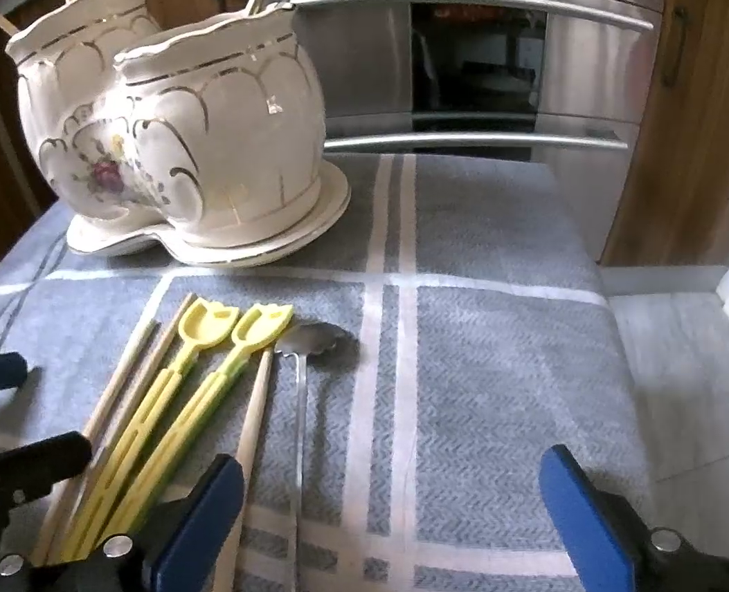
Between the metal spoon at column 322, row 340 and the steel oven at column 476, row 59, the one that comes first in depth is the metal spoon.
From where the picture was taken, the white floral ceramic holder at column 171, row 128 is about 0.138 m away.
Along the camera's viewing axis, pixel column 627, row 248 is 0.755 m out.
The camera depth at the grey-blue checked cloth at column 497, row 371 is 0.150 m.
